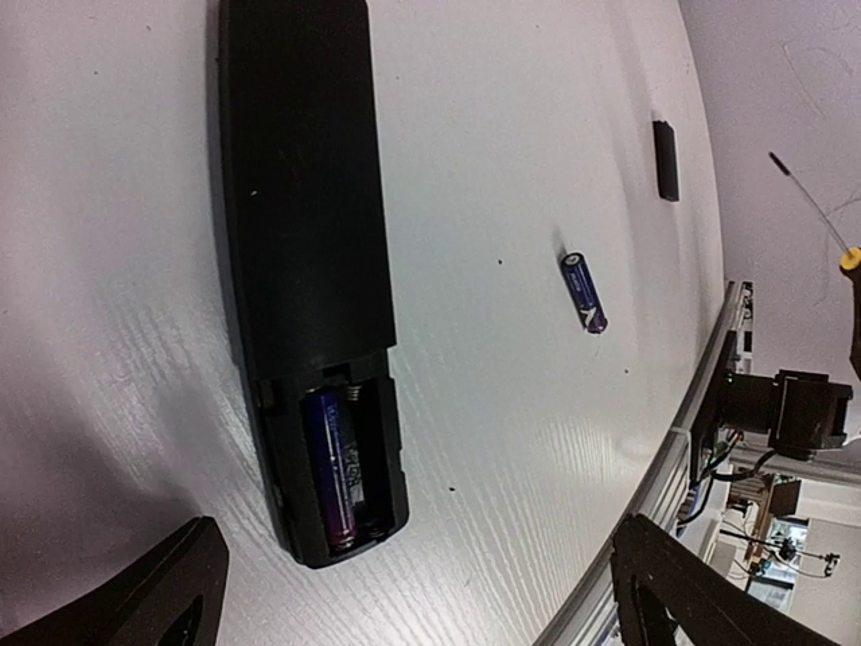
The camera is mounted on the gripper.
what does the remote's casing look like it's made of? It looks like black plastic.
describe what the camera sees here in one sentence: A black remote lies face down on a white table with its battery bay open and one battery inside, while another battery and a small black piece lie farther off and some equipment and cables show past the table edge.
Which way in the onboard image, up or down, gets the tool pointing at the remote control at column 303, row 175? up
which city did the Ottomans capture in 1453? They captured Constantinople, now Istanbul.
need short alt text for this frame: Wrist-camera view of an open black remote on a white tabletop, partway through a battery change.
